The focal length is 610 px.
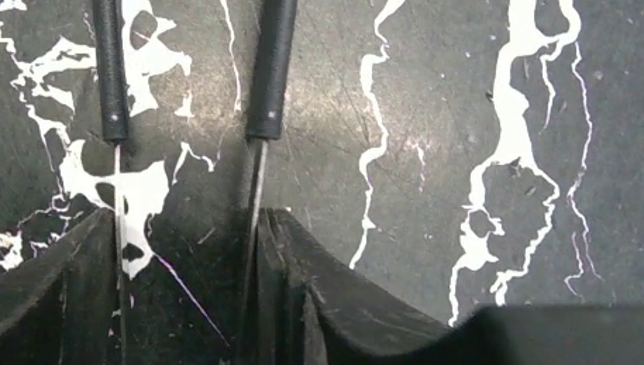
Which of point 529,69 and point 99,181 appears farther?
point 529,69

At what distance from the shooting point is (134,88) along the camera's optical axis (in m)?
0.147

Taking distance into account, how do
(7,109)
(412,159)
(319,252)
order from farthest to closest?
(412,159)
(7,109)
(319,252)

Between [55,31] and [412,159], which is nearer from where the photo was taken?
[55,31]

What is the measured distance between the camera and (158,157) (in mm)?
149

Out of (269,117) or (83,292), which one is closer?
(83,292)

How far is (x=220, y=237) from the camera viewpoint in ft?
0.503

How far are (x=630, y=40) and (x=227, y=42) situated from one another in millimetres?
106

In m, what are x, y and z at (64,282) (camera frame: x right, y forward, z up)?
(-0.046, 0.104, -0.018)

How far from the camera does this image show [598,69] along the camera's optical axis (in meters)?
0.172

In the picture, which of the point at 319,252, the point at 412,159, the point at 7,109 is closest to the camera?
the point at 319,252

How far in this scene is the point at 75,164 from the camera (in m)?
0.145

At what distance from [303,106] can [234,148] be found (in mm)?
21

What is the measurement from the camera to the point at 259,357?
0.154 metres

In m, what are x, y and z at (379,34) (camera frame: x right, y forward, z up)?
(0.014, 0.160, 0.038)

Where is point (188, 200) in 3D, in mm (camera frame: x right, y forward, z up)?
(-34, 151, -5)

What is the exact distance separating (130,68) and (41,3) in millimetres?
28

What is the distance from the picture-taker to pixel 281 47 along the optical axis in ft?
0.500

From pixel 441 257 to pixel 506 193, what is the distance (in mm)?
24

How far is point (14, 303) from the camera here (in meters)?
0.083

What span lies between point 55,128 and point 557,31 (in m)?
0.132

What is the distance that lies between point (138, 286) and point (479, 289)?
0.087 meters

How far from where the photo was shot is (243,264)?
0.507 ft
